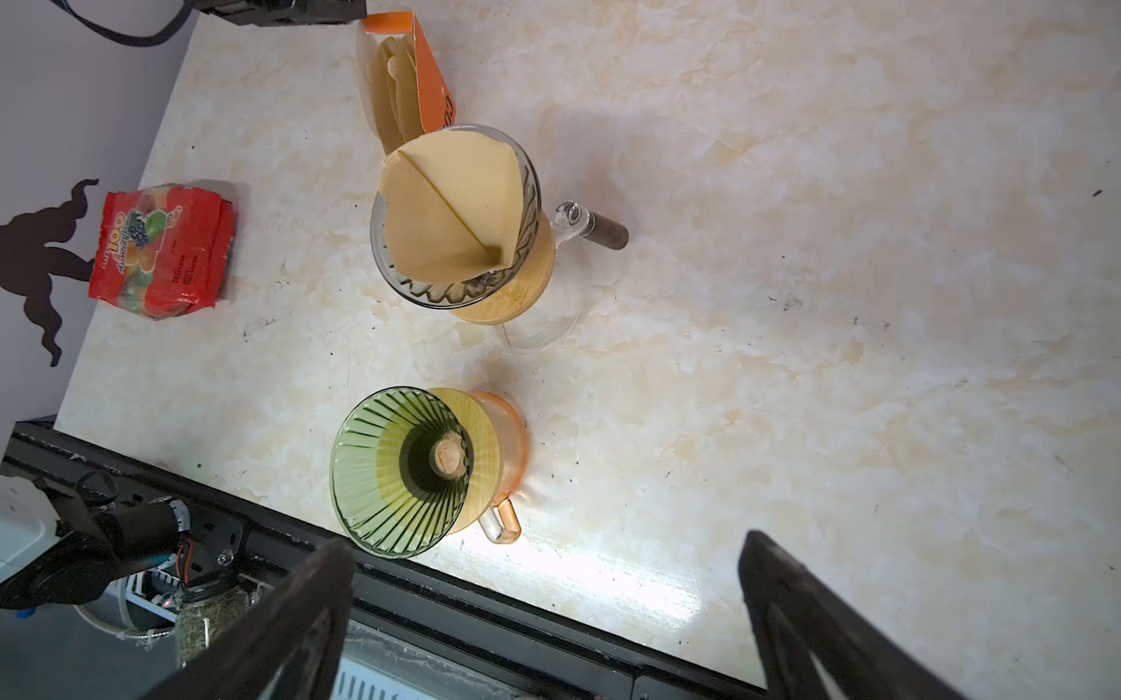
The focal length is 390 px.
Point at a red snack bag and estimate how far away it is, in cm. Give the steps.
Pixel: (165, 227)
Opposite edges: (150, 317), (174, 186)
Span in pixels = √((174 - 150)² + (317 - 186)²) = 133 px
Physical span ≈ 15.0 cm
Distance from the camera = focal length · physical span / span in pixels = 390 · 15.0 / 133 = 44.0 cm
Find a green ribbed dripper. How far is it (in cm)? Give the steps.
Pixel: (403, 443)
Opposite edges: (332, 459), (467, 486)
Span in pixels = √((467 - 332)² + (486 - 459)²) = 138 px
Physical span ≈ 9.5 cm
Distance from the camera = focal length · physical span / span in pixels = 390 · 9.5 / 138 = 26.8 cm
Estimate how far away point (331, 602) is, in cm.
8.5
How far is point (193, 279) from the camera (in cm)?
45.3
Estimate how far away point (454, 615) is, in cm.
36.7
